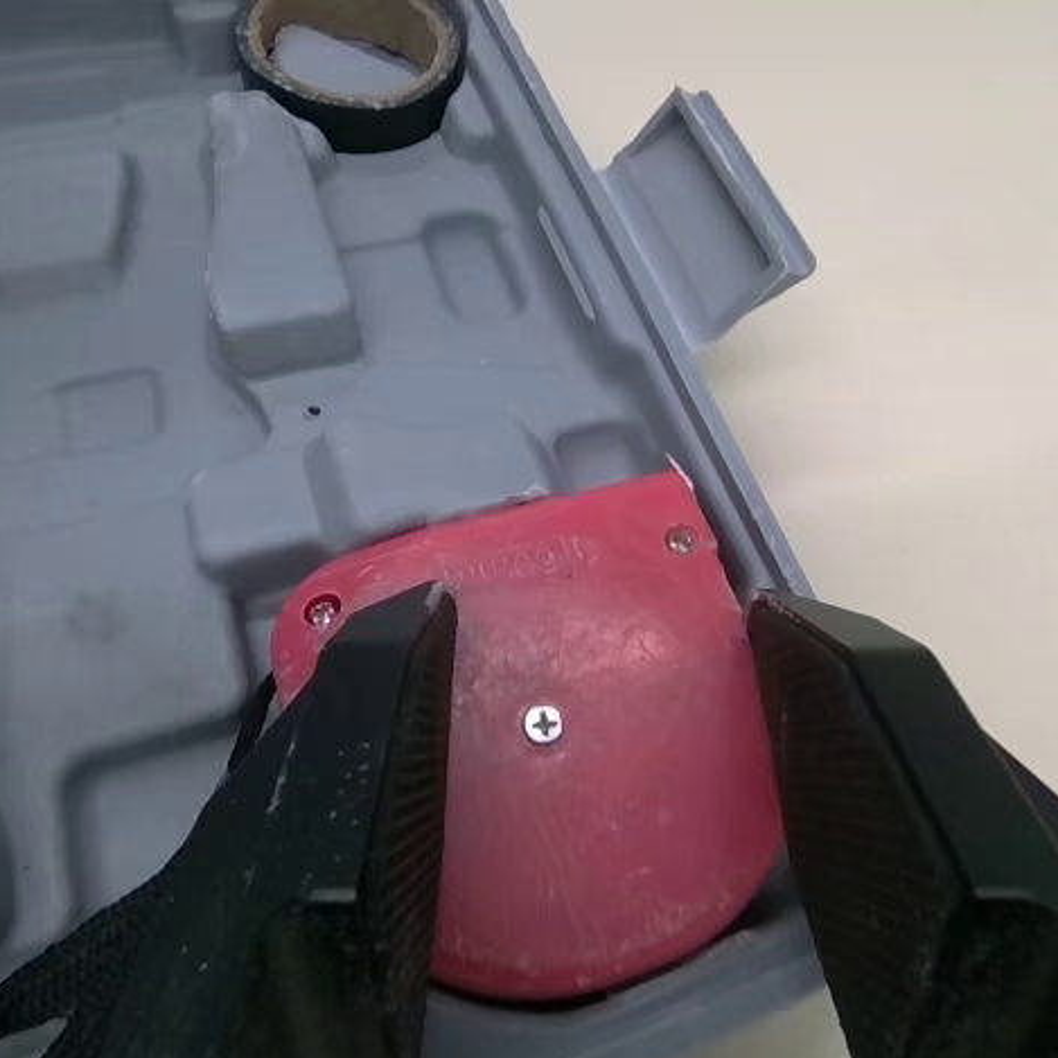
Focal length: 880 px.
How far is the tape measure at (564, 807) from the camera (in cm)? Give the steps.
Physical span ≈ 5.5 cm
Opposite edges: (465, 523), (624, 979)
Apparent span = sqrt((624 - 465)^2 + (979 - 523)^2) = 483 px
Distance = focal length * physical span / apparent span = 880 * 5.5 / 483 = 10.0 cm
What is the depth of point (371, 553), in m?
0.110
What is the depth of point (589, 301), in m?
0.143
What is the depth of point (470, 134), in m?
0.159
